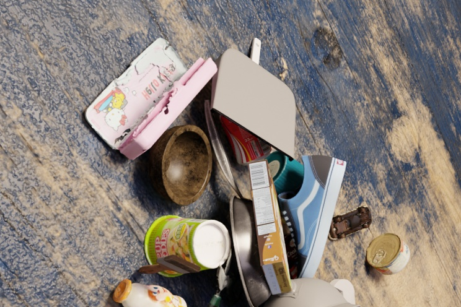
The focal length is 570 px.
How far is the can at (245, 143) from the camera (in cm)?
97.4
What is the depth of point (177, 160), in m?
0.841
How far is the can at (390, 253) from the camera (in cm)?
122.6
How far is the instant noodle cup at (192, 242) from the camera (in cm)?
85.6
